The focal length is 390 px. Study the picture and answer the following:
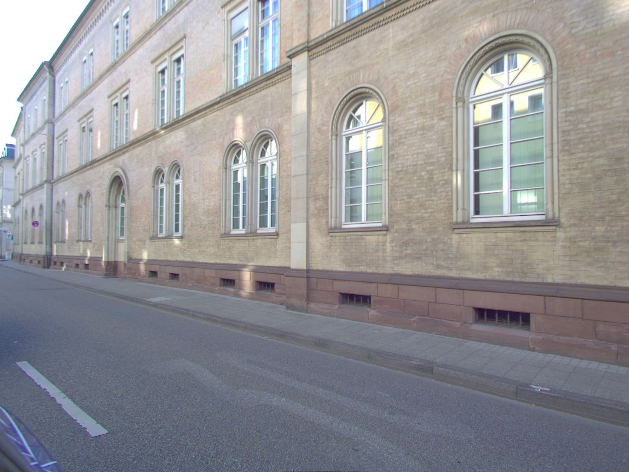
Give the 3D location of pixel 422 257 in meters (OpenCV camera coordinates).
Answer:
(1.88, 0.37, 6.80)

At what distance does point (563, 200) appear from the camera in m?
5.24

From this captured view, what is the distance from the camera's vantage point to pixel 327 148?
8534 millimetres

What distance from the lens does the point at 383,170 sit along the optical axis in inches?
328

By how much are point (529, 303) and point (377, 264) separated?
2.77 metres

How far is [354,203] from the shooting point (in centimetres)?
826

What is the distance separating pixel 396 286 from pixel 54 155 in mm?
29706

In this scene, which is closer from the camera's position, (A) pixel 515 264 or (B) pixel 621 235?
(B) pixel 621 235

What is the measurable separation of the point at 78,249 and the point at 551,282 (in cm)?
2480

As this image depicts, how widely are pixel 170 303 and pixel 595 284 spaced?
9395 millimetres

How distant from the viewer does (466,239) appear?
6.24m

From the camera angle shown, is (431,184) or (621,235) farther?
(431,184)

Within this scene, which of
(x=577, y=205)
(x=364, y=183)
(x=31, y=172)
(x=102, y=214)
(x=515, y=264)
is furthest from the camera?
(x=31, y=172)

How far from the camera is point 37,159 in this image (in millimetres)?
30725

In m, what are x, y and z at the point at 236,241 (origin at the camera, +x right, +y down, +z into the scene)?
(-2.25, 0.15, 11.52)

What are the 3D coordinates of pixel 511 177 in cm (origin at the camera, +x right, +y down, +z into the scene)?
(305, -88, 597)

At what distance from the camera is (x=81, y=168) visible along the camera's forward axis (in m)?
22.8

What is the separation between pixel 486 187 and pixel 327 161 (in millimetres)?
3336

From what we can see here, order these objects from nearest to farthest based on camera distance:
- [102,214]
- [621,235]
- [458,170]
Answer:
[621,235]
[458,170]
[102,214]

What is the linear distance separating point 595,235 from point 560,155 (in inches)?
44.6

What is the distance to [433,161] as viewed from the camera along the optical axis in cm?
670

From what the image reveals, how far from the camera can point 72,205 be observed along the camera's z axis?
80.6 feet

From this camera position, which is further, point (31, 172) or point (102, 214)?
point (31, 172)
